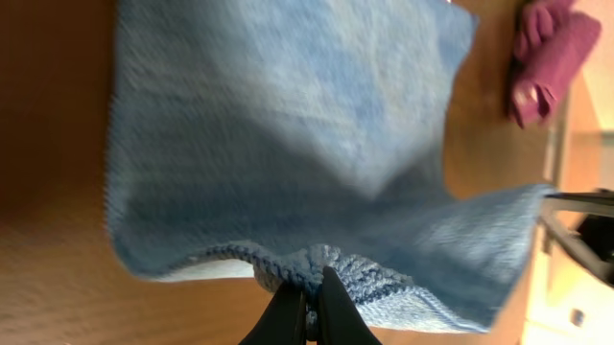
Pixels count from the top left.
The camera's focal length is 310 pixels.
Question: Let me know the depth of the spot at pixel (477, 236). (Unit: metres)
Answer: about 0.203 metres

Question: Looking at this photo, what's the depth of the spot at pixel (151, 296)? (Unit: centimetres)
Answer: about 13.6 centimetres

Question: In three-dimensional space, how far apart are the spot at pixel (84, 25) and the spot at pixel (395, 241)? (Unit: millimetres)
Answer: about 193 millimetres

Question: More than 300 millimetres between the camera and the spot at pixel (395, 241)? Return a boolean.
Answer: false

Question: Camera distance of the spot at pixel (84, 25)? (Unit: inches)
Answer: about 4.3 inches

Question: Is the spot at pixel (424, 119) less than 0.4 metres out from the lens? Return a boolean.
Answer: true

